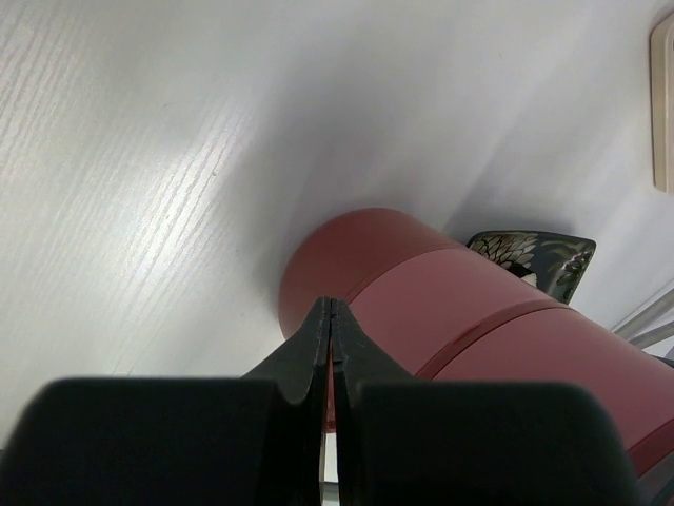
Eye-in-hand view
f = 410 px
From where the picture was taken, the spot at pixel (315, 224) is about 308 mm away.
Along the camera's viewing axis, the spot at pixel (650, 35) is 373 mm out.
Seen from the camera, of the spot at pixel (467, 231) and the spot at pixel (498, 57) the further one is the spot at pixel (467, 231).
